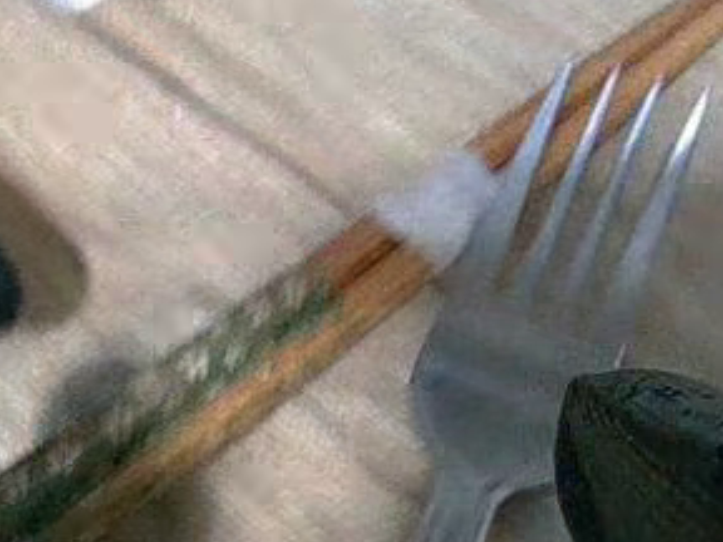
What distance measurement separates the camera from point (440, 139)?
0.185m

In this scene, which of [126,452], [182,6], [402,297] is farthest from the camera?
[182,6]

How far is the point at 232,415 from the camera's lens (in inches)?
5.44

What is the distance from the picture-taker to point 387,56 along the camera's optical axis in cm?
20.2

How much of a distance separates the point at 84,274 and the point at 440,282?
0.056 m

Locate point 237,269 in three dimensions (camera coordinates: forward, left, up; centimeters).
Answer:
(15.7, 2.0, 0.0)

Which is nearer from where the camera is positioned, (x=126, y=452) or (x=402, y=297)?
(x=126, y=452)

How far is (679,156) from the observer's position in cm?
19.1

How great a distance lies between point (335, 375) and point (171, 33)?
89 millimetres

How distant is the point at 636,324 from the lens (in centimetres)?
16.2

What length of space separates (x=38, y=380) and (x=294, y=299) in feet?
0.131

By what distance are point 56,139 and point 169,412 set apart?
6.2cm

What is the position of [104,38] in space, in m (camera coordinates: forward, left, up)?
(0.190, 0.050, 0.045)

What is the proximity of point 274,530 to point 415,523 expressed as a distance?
0.019 m

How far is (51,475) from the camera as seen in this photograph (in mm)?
128

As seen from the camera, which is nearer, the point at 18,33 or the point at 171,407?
the point at 171,407

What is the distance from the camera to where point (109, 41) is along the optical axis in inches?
7.54

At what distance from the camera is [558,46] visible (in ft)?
0.687

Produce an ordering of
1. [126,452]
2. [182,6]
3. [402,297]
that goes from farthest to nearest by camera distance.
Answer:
[182,6] → [402,297] → [126,452]

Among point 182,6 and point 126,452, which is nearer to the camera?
point 126,452

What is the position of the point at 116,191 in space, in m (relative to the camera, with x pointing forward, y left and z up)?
(0.166, 0.041, 0.013)

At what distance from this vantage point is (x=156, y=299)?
6.00 inches

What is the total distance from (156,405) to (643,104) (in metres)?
0.112
